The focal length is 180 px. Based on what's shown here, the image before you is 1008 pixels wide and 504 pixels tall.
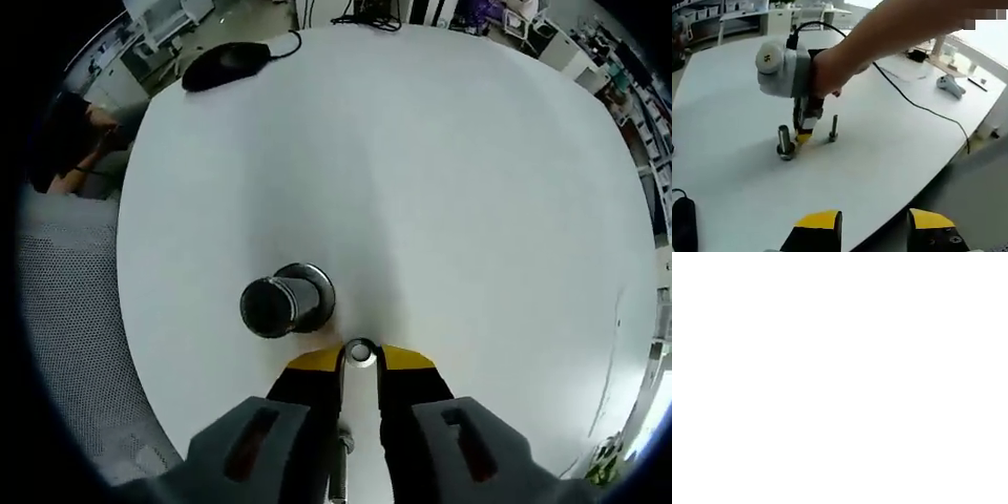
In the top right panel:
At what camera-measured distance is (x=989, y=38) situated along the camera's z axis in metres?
1.656

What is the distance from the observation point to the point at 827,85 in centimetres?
26.4

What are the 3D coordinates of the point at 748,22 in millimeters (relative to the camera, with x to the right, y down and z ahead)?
(-2510, -2645, 3726)

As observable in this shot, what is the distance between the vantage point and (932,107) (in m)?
0.559

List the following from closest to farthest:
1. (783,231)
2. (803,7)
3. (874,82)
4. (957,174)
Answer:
(783,231)
(957,174)
(874,82)
(803,7)

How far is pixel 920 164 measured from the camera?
1.166 feet

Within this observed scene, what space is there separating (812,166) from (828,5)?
3950 millimetres

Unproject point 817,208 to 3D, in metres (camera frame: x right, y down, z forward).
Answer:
(-0.040, 0.129, 0.264)

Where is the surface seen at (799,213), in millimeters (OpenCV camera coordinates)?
(-68, 133, 254)

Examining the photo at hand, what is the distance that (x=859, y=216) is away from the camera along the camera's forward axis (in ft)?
0.852

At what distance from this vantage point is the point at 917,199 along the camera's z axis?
0.301 m

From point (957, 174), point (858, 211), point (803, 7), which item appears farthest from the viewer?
point (803, 7)

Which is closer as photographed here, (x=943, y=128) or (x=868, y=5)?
(x=943, y=128)

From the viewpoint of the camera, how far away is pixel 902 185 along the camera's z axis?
12.25 inches

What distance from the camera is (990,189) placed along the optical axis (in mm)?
209

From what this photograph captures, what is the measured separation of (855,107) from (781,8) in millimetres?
3754

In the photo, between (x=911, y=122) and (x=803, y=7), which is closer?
(x=911, y=122)

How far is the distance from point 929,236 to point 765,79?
25.5 centimetres

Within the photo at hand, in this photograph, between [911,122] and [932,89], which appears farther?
[932,89]

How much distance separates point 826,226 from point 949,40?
2880 millimetres

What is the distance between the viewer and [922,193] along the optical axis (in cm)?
31.3

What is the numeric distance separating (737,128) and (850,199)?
0.969ft

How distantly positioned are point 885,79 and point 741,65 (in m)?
0.594
